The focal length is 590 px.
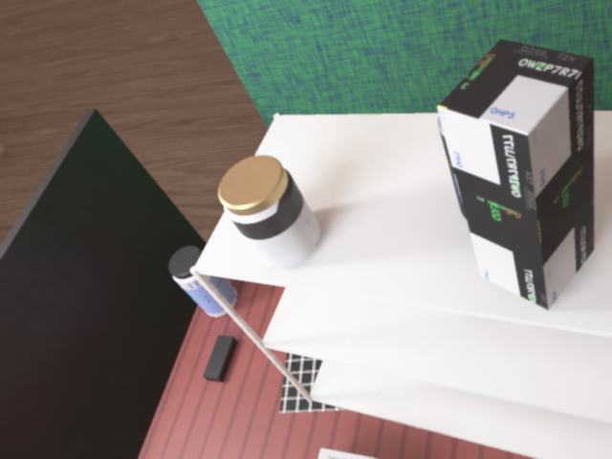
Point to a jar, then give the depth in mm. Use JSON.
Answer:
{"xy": [193, 285], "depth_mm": 1034}

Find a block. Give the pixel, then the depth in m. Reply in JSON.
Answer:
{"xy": [220, 359], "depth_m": 1.033}

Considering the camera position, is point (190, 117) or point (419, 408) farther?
point (190, 117)

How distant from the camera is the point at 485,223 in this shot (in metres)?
0.454

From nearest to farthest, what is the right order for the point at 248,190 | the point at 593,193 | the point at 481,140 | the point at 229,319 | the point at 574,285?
1. the point at 481,140
2. the point at 593,193
3. the point at 574,285
4. the point at 248,190
5. the point at 229,319

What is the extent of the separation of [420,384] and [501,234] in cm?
49.5

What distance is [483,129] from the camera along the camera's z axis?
36.8 centimetres

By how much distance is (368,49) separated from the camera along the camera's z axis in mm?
1191

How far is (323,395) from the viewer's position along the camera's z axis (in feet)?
3.065

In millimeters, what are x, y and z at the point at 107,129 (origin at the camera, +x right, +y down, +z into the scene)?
(-380, -191, 1129)

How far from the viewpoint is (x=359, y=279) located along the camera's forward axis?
0.579m

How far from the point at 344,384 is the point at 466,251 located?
449mm

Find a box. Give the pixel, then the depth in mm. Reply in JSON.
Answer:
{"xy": [526, 165], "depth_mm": 364}

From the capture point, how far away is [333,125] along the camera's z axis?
73.6 centimetres

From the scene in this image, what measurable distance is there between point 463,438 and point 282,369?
27.0cm

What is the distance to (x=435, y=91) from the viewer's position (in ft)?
4.056

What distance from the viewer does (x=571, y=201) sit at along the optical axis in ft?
1.403

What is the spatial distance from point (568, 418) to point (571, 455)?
4.9 cm

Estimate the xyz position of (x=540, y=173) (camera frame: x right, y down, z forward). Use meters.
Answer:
(0.149, -0.036, 0.374)

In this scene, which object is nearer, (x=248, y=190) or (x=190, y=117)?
(x=248, y=190)
